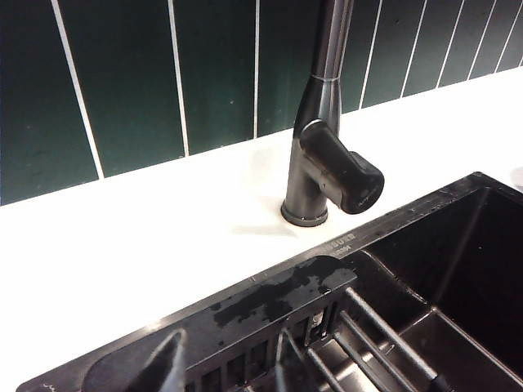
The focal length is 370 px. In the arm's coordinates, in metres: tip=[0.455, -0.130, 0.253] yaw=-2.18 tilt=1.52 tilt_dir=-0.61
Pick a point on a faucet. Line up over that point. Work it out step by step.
Faucet: pixel (325, 171)
Spot straight below the gripper: below the picture
Gap right in the picture ≈ 0.047 m
Gap up in the picture ≈ 0.169 m
Picture right, in the arm's axes = (cos(yaw), sin(yaw)) = (cos(-2.18), sin(-2.18)) = (-0.572, -0.820)
Picture up, in the arm's axes = (-sin(yaw), cos(yaw)) = (0.820, -0.572)
Move = gap right · picture right + gap up · picture up = 0.047 · (-0.572, -0.820) + 0.169 · (0.820, -0.572) = (0.112, -0.135) m
New position = tip + move = (0.455, -0.130) + (0.112, -0.135) = (0.567, -0.265) m
Distance to move = √(0.112² + (-0.135)²) = 0.175 m
Already lined up (within 0.02 m)? 0.175 ≥ 0.02, so no
